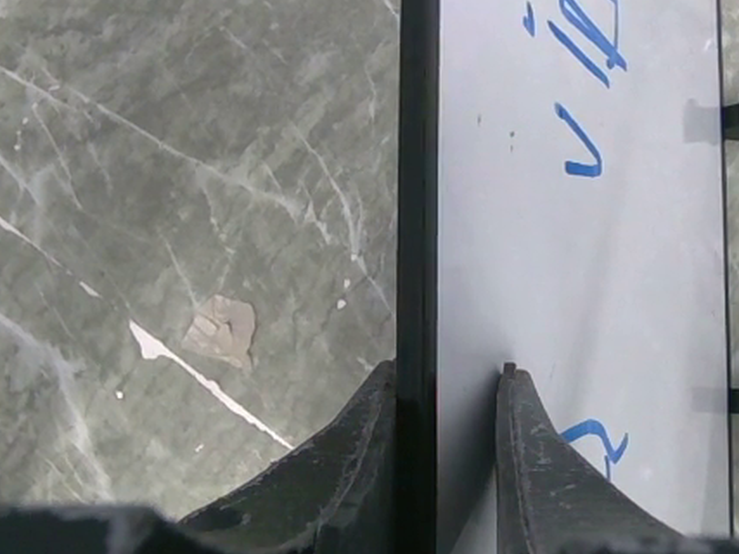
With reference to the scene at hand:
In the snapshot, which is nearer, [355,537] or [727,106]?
[355,537]

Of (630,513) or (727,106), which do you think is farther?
(727,106)

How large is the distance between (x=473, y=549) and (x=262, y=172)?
0.930 feet

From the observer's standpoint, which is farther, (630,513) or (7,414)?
(7,414)

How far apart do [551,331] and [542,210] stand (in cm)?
2.9

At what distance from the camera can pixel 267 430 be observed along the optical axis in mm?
369

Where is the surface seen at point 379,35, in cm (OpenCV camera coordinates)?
(0.7, -12.6, 39.6)

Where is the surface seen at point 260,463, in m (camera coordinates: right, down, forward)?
(-0.050, 0.089, 0.367)

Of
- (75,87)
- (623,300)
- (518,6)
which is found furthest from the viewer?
(75,87)

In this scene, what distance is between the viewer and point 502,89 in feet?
0.516

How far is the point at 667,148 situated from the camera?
286mm

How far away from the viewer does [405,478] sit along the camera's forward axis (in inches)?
4.42

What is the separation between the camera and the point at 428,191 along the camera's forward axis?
0.425ft

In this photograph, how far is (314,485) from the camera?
0.290 ft

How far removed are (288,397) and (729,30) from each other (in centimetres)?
31.7

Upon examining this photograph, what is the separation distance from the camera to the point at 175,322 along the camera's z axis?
375 millimetres

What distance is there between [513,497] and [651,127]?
8.61 inches

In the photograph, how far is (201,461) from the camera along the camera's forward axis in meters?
0.367

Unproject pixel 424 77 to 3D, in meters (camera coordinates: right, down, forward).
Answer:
(0.010, -0.035, 0.132)

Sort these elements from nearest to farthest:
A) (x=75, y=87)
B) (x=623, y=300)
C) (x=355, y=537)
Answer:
(x=355, y=537)
(x=623, y=300)
(x=75, y=87)

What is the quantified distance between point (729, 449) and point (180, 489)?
279mm

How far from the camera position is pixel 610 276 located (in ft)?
0.705

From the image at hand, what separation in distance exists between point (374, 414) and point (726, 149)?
1.136 feet
